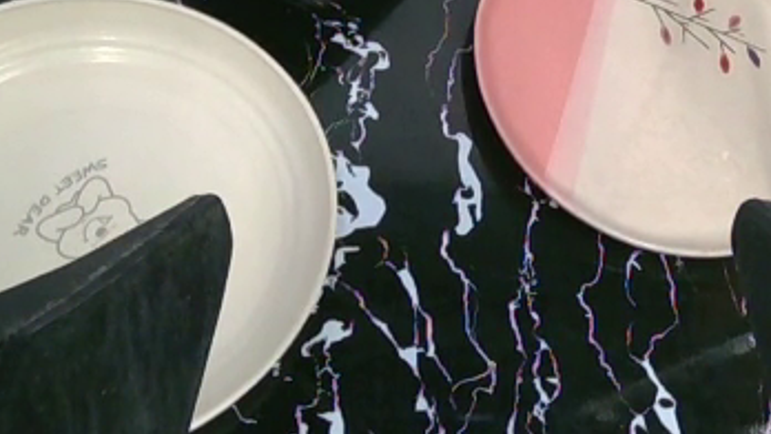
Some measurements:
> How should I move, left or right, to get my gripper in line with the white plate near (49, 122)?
left
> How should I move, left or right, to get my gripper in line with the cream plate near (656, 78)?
right
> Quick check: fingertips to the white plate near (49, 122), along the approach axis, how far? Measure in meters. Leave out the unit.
0.148
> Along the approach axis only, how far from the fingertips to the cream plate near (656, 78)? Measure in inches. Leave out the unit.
9.1
